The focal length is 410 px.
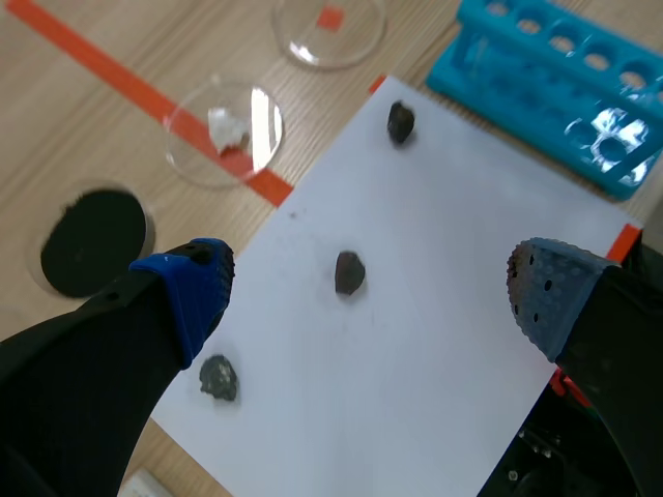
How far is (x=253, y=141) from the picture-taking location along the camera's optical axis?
305mm

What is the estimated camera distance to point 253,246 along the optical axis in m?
0.284

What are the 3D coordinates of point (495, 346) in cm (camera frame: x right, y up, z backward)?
(10.2, -5.7, -25.7)

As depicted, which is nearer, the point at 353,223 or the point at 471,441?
the point at 471,441

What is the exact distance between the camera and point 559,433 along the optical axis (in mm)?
241

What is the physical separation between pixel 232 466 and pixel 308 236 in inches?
6.03

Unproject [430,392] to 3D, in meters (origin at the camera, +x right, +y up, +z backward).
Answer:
(0.059, -0.085, -0.252)

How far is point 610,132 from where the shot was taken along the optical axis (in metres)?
0.268

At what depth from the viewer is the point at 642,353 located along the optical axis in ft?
0.241

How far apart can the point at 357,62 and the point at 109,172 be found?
209 mm

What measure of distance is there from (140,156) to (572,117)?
12.29 inches

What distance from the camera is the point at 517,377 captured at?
9.91 inches

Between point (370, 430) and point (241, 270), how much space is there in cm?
13.3

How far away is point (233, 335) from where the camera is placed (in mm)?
268

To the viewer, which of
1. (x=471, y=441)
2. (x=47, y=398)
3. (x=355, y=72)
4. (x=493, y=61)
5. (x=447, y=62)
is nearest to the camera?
(x=47, y=398)

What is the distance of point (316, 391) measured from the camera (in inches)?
10.08

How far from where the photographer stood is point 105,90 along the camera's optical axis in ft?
1.068

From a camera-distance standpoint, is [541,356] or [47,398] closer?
[47,398]

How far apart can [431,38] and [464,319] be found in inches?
8.75

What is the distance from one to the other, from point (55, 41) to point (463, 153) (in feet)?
1.147

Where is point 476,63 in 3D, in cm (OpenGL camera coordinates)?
(9.9, 13.6, -28.5)

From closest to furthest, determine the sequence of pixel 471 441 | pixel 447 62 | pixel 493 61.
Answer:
pixel 471 441 → pixel 493 61 → pixel 447 62

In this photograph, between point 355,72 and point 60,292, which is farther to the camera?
point 355,72
